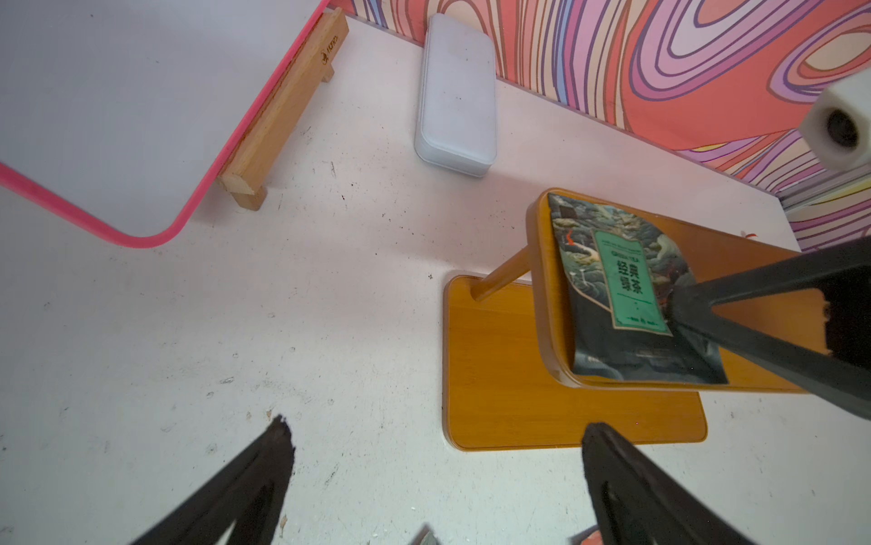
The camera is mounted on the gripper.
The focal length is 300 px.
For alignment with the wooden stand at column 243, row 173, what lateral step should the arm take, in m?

left: 0.127

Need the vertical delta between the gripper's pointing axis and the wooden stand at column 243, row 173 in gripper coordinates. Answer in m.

up: 0.050

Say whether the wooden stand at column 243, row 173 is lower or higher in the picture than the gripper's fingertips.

higher

